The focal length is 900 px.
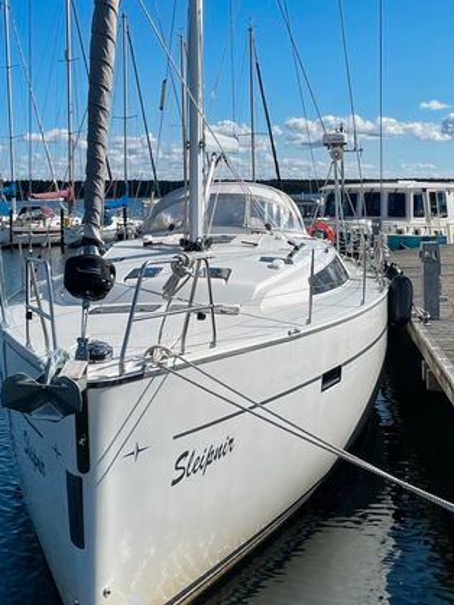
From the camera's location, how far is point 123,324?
26.4ft

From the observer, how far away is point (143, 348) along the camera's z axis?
698 centimetres

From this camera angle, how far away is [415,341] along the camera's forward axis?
1434cm

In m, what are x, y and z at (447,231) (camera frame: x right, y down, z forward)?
(7.86, -2.57, 32.22)

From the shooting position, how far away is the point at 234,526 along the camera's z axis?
25.2ft

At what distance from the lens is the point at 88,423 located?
583 centimetres

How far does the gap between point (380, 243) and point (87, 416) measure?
872 centimetres

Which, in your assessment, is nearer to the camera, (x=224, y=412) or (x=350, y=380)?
(x=224, y=412)

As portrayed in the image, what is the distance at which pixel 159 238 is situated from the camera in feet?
35.8

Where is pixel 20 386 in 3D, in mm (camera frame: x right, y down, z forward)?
(-1316, 525, 5796)

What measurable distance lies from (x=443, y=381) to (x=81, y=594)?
6526 millimetres

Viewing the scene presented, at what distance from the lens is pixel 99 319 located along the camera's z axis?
832 centimetres

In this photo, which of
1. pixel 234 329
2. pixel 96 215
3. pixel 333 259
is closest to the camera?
pixel 96 215

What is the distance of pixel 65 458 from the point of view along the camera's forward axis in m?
6.17

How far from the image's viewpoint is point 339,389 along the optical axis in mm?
9405

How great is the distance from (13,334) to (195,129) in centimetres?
250

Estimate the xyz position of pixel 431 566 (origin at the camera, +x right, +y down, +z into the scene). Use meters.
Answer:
(1.95, 2.51, 8.98)

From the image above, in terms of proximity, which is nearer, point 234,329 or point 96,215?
point 96,215

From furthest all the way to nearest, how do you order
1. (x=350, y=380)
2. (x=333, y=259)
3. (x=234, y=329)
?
(x=333, y=259), (x=350, y=380), (x=234, y=329)

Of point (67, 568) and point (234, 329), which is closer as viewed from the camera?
point (67, 568)

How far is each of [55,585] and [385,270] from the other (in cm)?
849

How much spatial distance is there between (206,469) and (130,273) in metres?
2.96

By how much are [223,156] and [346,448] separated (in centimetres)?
379
